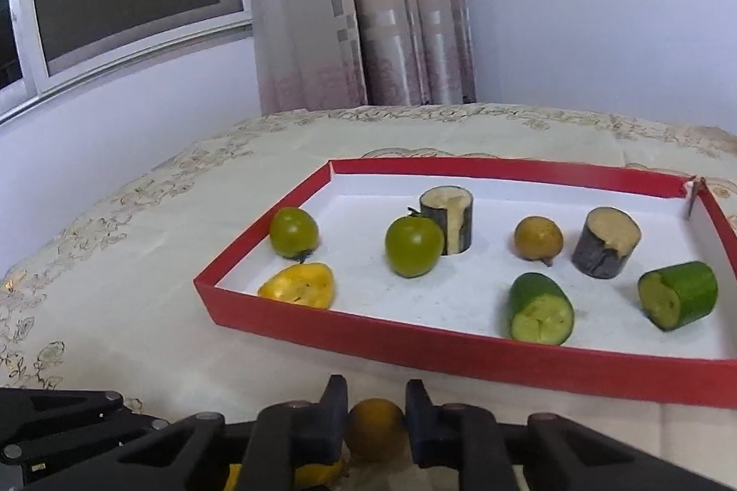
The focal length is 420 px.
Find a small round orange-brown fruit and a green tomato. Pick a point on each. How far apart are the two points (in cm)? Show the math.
Small round orange-brown fruit: pixel (376, 435), depth: about 13.1 cm
Green tomato: pixel (412, 241), depth: about 23.6 cm
Offset across the image: about 7.7 cm
Depth offset = 23.6 - 13.1 = 10.5 cm
Total distance = sqrt(offset across the image^2 + depth offset^2) = sqrt(7.7^2 + 10.5^2) = 13.0 cm
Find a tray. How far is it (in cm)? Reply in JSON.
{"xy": [452, 307], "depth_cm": 22.6}
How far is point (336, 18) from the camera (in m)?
0.801
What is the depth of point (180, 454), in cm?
7.0
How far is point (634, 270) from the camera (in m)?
0.223
